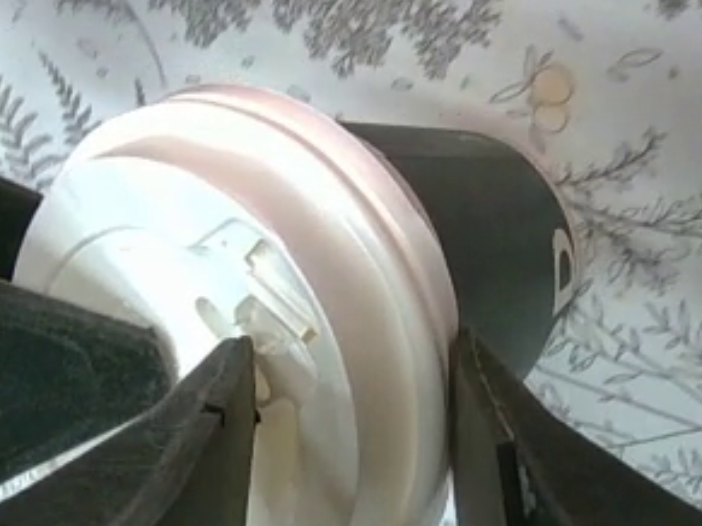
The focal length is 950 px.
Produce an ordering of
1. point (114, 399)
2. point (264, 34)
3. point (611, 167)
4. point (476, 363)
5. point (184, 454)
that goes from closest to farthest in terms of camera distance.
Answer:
point (184, 454) < point (476, 363) < point (114, 399) < point (611, 167) < point (264, 34)

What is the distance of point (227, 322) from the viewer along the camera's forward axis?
0.151 m

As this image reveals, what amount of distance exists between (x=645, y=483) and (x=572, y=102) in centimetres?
15.1

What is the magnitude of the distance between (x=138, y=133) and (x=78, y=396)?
0.144 feet

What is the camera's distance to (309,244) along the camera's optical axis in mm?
143

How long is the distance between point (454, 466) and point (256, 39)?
15.8 cm

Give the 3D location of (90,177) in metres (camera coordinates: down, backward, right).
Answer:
(-0.014, -0.158, -0.043)

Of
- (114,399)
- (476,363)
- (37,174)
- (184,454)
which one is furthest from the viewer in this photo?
(37,174)

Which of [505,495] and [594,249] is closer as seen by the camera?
[505,495]

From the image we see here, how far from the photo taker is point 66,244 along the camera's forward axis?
166 mm

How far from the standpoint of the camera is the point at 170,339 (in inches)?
6.22

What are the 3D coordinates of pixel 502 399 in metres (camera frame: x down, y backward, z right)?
(0.017, -0.119, 0.019)

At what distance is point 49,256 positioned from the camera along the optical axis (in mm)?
169

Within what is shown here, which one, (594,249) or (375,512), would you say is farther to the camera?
(594,249)

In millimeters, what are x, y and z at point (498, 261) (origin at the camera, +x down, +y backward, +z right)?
(0, -192, 30)

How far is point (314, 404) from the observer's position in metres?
0.145

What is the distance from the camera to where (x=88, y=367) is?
5.92 inches

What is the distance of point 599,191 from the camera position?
228 millimetres

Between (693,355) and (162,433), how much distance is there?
15.7cm

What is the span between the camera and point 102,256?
0.534ft

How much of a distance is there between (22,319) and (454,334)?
6.7cm

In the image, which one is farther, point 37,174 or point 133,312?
point 37,174

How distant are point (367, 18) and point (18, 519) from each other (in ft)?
0.637
